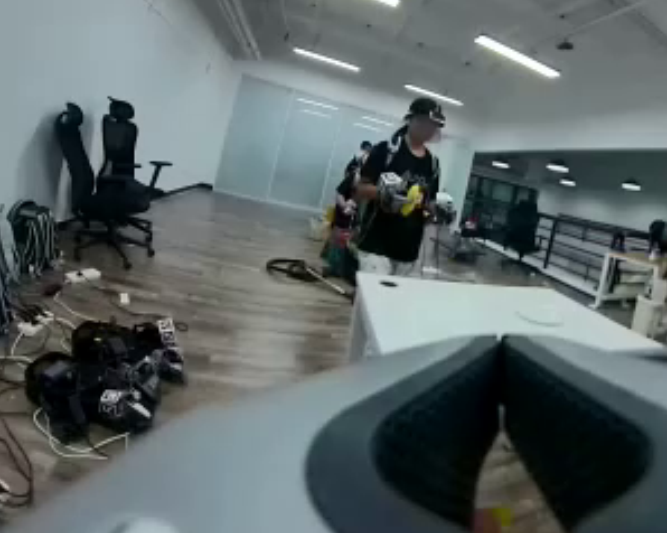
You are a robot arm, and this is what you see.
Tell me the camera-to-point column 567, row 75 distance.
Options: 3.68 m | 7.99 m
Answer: 3.68 m
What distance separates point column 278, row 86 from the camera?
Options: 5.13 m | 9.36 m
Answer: 5.13 m
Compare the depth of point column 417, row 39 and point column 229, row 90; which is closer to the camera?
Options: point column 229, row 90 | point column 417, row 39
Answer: point column 417, row 39
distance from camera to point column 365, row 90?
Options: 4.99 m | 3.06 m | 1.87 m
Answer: 4.99 m
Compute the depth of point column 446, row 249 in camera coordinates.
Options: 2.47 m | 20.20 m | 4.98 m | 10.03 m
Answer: 4.98 m
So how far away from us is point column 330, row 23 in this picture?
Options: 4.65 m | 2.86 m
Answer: 4.65 m
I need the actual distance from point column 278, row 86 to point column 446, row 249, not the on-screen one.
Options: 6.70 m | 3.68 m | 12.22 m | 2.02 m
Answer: 3.68 m
